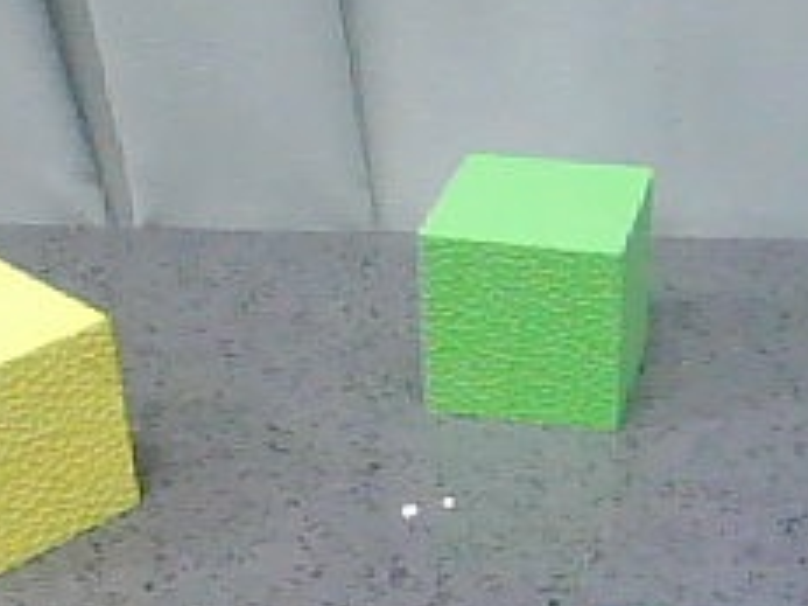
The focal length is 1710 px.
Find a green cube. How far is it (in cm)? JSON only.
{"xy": [536, 246], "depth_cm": 49.1}
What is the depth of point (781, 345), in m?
0.57
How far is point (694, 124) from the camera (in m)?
0.61
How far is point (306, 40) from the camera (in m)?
0.59
